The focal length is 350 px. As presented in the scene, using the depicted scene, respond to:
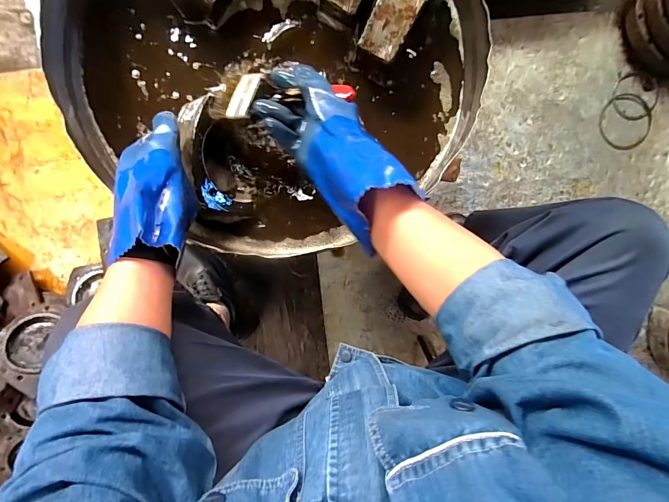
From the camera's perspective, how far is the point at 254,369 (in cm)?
44.4

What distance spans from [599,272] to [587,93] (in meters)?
0.753

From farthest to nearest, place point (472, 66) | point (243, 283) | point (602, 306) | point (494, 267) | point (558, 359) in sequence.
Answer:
point (243, 283)
point (472, 66)
point (602, 306)
point (494, 267)
point (558, 359)

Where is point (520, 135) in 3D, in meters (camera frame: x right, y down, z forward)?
(0.480, -0.298, 0.903)

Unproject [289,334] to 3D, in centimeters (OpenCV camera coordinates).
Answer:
(-11.1, 20.8, 87.9)

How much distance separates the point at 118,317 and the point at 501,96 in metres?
0.967

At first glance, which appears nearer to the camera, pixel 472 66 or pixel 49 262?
pixel 472 66

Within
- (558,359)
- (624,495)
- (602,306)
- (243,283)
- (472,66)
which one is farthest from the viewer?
(243,283)

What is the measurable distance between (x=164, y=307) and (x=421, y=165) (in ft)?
1.398

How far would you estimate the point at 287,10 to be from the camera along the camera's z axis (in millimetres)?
540

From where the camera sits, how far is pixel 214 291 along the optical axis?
0.766 meters

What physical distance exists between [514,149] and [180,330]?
89.0cm

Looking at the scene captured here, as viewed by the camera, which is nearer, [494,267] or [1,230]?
[494,267]

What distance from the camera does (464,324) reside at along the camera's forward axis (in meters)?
0.290

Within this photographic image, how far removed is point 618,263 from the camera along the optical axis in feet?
1.279

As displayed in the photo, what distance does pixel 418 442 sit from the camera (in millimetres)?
226

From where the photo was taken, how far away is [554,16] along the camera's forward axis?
884 mm

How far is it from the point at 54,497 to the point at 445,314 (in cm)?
31.2

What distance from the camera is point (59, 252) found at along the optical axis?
2.919 feet

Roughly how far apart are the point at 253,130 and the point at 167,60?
0.171m

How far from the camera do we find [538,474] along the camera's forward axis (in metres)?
0.174

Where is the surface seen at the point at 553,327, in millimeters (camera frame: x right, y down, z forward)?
(159, 55, 253)

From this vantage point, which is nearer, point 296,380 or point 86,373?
point 86,373
